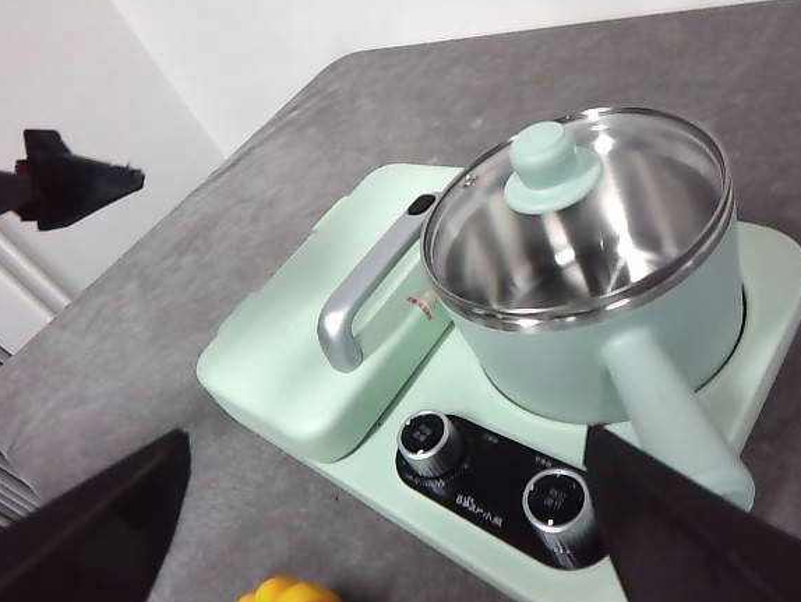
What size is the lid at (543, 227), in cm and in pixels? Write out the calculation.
Actual size ≈ 15.2 cm
Edge pixels: (423, 261), (727, 176)
Size in the image = √((727 − 423)² + (261 − 176)²) = 316 px
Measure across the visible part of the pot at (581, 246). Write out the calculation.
Actual size ≈ 14.2 cm
Edge pixels: (526, 408), (735, 212)
Size in the image = √((735 − 526)² + (408 − 212)²) = 287 px
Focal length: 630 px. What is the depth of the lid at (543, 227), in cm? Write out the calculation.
Distance = focal length × actual size / size in the image = 630 × 15.2 / 316 = 30.3 cm
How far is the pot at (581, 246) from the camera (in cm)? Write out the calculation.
Distance = focal length × actual size / size in the image = 630 × 14.2 / 287 = 31.2 cm
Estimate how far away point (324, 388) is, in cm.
39.5
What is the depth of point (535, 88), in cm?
71.1
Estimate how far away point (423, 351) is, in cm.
41.5
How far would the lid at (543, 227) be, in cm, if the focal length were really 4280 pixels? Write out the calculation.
Distance = focal length × actual size / size in the image = 4280 × 15.2 / 316 = 205.9 cm
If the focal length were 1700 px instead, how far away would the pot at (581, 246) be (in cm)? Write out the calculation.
Distance = focal length × actual size / size in the image = 1700 × 14.2 / 287 = 84.1 cm
